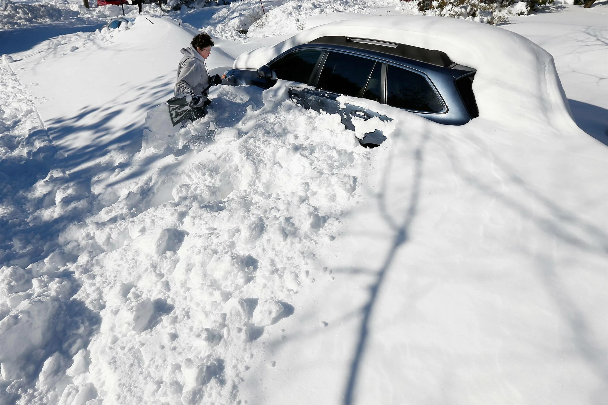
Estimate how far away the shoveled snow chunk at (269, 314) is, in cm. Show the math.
Edges: (254, 310), (283, 310)
Actual size ≈ 20.9 cm
Apparent size = 283 - 254 = 29 px
Focal length ≈ 310 px
Distance = focal length * actual size / apparent size = 310 * 20.9 / 29 = 223.4 cm
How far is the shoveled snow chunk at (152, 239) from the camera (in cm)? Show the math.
Edges: (133, 241), (167, 241)
Actual size ≈ 30.8 cm
Apparent size = 167 - 133 = 34 px
Distance = focal length * actual size / apparent size = 310 * 30.8 / 34 = 280.8 cm
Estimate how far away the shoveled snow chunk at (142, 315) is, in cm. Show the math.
Edges: (141, 298), (141, 330)
Actual size ≈ 23.6 cm
Apparent size = 330 - 298 = 32 px
Distance = focal length * actual size / apparent size = 310 * 23.6 / 32 = 228.6 cm
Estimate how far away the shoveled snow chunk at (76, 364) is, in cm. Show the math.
Edges: (84, 348), (70, 376)
Actual size ≈ 21.5 cm
Apparent size = sqrt((84 - 70)^2 + (376 - 348)^2) = 31 px
Distance = focal length * actual size / apparent size = 310 * 21.5 / 31 = 215.0 cm
